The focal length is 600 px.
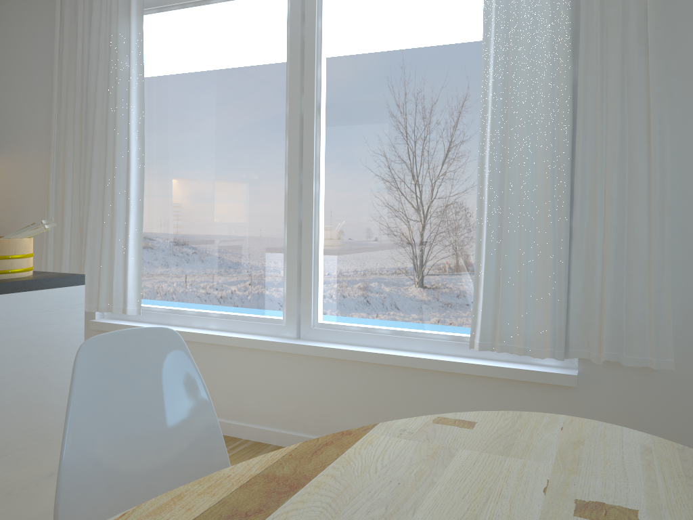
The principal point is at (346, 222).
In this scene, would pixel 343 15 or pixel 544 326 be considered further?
pixel 343 15

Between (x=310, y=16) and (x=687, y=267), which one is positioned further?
(x=310, y=16)

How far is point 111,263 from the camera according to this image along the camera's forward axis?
3.43m

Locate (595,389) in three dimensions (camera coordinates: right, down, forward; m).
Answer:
(1.03, 0.69, 2.48)

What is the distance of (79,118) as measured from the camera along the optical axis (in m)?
3.59

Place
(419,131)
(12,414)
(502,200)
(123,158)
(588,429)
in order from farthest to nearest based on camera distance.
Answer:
(123,158)
(419,131)
(502,200)
(12,414)
(588,429)

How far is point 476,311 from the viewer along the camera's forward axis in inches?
104

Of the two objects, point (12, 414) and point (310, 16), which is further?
point (310, 16)

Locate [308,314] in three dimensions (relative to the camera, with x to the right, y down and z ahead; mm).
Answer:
(-198, 477, 3094)

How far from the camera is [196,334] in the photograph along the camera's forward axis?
3.25 m

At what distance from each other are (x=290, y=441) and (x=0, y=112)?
2.88 meters

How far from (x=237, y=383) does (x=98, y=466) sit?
1.91 metres

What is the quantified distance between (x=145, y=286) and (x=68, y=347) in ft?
4.60

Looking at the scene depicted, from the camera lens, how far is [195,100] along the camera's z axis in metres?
3.43

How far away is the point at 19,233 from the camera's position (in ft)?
6.85

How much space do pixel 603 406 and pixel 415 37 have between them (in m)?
1.85

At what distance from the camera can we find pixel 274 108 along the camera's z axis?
10.6 feet

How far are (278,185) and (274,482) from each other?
230 cm

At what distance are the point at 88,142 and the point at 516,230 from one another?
8.18ft

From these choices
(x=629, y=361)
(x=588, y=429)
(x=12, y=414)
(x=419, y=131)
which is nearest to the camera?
(x=588, y=429)

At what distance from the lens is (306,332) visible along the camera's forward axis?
3097 mm

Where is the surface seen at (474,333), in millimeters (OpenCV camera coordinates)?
(563, 488, 2628)

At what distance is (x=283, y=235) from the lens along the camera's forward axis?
319 centimetres
